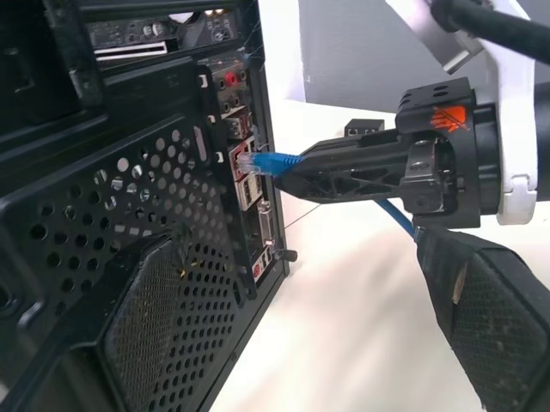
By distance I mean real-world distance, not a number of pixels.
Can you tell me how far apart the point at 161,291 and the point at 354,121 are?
1.762 feet

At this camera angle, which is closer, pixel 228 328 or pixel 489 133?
pixel 489 133

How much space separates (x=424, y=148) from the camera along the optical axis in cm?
13.3

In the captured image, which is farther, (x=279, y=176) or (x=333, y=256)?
(x=333, y=256)

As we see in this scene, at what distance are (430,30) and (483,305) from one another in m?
0.10

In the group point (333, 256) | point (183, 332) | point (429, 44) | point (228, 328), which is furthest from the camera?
point (333, 256)

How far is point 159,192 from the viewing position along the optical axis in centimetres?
15.2

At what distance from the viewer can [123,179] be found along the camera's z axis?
134mm

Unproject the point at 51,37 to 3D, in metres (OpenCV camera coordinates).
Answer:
(-0.070, -0.054, 0.104)

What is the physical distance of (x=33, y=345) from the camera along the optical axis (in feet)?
0.35

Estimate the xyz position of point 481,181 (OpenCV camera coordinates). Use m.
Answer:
(0.078, -0.011, 0.128)

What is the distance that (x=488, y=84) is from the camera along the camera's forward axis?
0.407ft

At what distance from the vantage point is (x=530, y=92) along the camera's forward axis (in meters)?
0.11

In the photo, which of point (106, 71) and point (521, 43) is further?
point (106, 71)

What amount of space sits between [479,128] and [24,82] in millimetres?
154

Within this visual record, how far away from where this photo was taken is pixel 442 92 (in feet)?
0.46

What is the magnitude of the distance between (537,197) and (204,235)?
152 millimetres

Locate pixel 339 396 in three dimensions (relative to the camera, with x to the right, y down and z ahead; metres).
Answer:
(0.038, 0.111, 0.199)

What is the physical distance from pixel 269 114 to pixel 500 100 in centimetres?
14.4

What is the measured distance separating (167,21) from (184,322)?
0.500 ft

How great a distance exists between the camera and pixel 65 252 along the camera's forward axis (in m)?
0.11

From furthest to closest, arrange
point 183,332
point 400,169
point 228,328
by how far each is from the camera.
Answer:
point 228,328 → point 183,332 → point 400,169

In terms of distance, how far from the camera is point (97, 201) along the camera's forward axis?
0.12 metres
